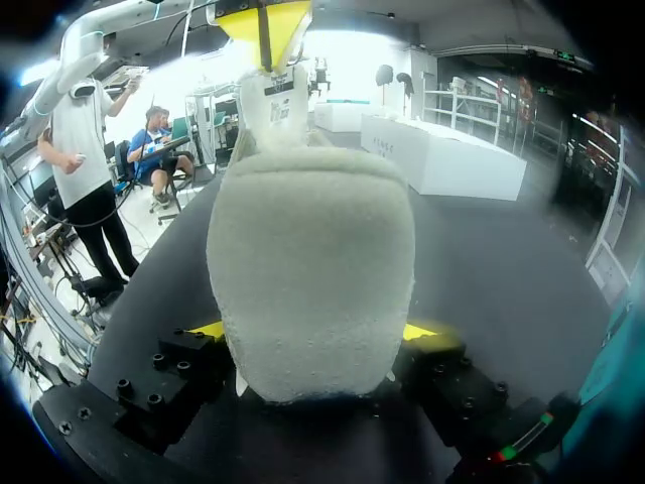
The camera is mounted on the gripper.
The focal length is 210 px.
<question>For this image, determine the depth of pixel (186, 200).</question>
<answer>165 cm</answer>
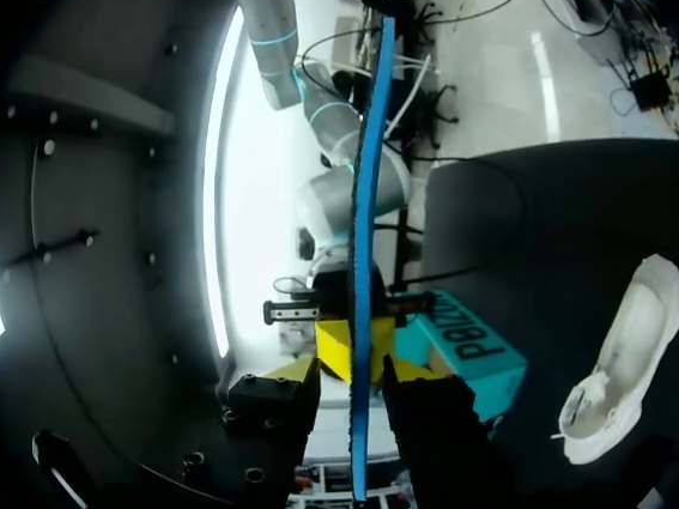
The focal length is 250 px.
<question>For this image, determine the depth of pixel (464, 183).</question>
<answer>60 cm</answer>
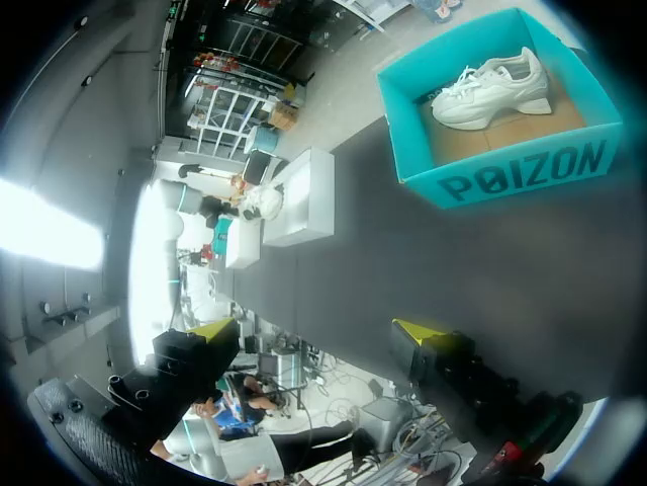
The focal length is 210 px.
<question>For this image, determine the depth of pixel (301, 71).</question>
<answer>310 cm</answer>
